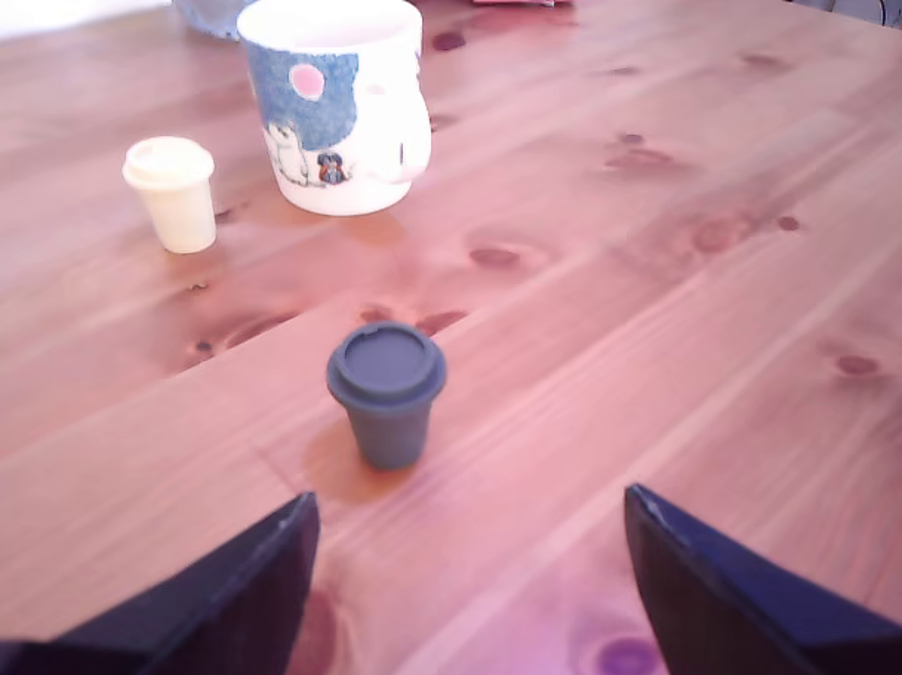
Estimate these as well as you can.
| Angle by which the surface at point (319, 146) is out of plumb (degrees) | 4° |
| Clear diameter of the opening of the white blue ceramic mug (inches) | 2.9 inches |
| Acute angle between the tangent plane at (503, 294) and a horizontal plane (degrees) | 0° |
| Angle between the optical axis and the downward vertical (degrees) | 48° |
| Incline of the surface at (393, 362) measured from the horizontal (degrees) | 4° |
